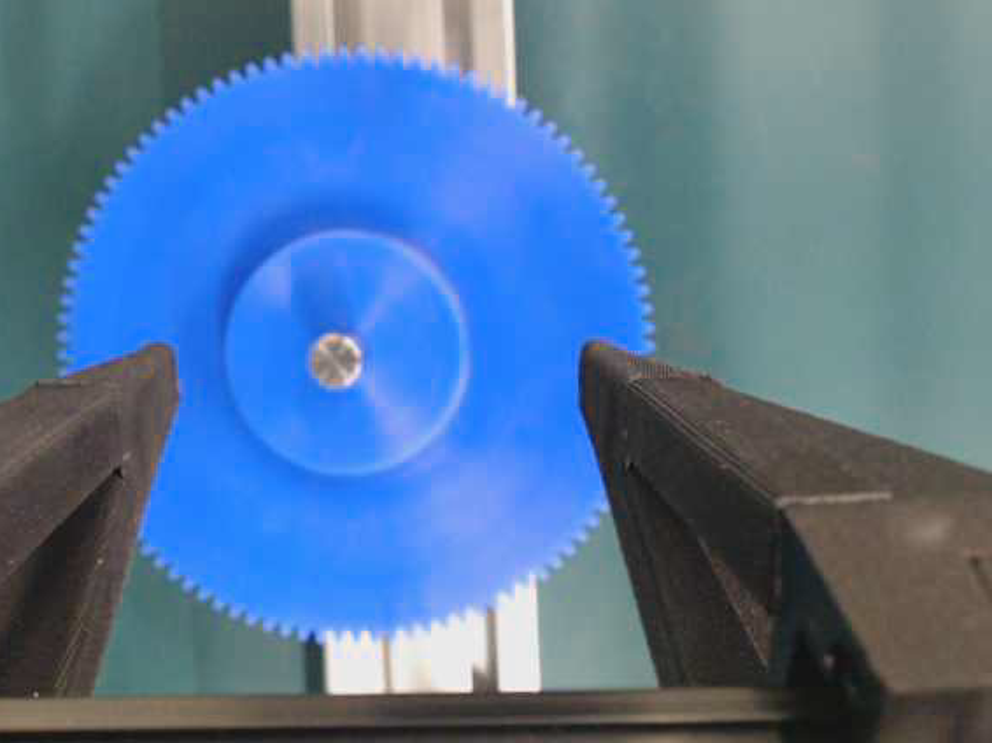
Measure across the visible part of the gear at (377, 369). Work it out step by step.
Real size: about 14.7 cm
Edges: (244, 76), (485, 604)
Size in pixels = sqrt((485 - 244)^2 + (604 - 76)^2) = 580 px
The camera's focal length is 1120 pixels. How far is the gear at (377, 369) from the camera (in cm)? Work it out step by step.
Distance from the camera = focal length * real size / size in pixels = 1120 * 14.7 / 580 = 28.4 cm
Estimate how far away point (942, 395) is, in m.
0.333
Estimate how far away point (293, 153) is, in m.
0.278
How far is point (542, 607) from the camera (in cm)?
33.9
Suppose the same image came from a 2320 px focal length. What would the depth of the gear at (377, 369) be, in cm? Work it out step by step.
Distance from the camera = focal length * real size / size in pixels = 2320 * 14.7 / 580 = 58.8 cm
